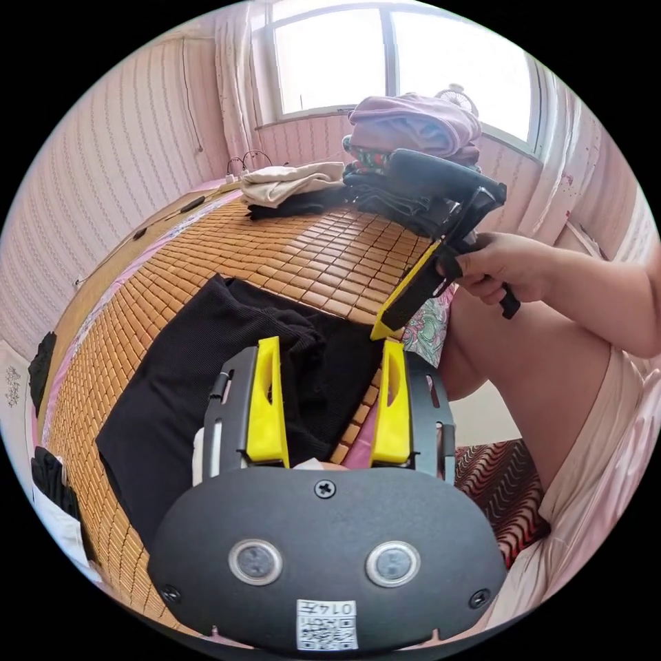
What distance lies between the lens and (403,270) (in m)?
0.314

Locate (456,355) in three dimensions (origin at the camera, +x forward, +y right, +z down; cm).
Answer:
(30.1, 21.6, 3.7)

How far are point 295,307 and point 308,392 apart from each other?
0.130 meters

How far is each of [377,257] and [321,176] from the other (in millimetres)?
334

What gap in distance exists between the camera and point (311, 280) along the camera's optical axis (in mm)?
307

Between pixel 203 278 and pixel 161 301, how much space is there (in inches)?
4.73

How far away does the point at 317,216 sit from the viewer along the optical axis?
1.468 feet

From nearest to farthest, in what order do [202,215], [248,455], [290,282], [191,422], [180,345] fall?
[248,455] → [191,422] → [180,345] → [290,282] → [202,215]

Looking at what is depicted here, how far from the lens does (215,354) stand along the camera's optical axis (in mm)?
217

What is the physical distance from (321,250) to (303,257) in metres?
0.038

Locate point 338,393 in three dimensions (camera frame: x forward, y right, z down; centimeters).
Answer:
(19.5, 0.5, 6.1)

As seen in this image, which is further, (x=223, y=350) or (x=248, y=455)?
(x=223, y=350)

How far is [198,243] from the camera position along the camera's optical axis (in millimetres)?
448

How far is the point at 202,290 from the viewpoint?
26.7 centimetres

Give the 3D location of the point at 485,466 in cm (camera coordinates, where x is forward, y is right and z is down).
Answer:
(24.9, 29.3, 25.3)

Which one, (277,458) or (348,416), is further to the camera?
(348,416)

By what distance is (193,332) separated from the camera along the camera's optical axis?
0.232m

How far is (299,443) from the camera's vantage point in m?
0.167

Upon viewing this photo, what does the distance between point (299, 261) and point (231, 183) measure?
93.0cm

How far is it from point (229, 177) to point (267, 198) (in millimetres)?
707

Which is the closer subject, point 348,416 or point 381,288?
point 348,416

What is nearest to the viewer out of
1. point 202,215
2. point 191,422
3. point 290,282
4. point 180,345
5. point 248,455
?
point 248,455

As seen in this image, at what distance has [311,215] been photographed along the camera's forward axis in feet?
1.481
